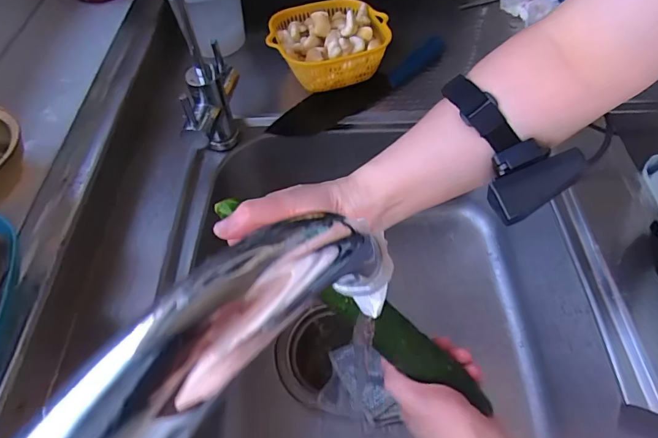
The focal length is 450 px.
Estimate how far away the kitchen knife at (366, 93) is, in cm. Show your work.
Edge pixels: (268, 133), (445, 45)
Physical size across the line of sight ≈ 26.1 cm
Size in pixels = √((445 - 268)² + (133 - 45)²) = 198 px
Distance from the camera = focal length · physical size / size in pixels = 450 · 26.1 / 198 = 59.3 cm
